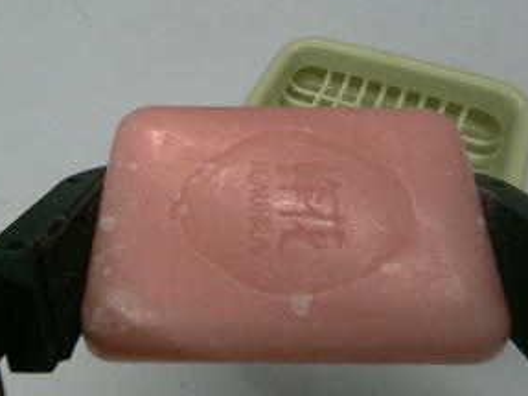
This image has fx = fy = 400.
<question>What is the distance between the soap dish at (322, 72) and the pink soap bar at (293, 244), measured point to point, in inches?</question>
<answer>Around 6.5 in.</answer>
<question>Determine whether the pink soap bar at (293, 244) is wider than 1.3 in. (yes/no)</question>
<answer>Yes.</answer>
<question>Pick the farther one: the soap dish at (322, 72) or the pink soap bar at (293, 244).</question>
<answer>the soap dish</answer>
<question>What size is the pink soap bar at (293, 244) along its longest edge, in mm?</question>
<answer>It's 71 mm long.</answer>
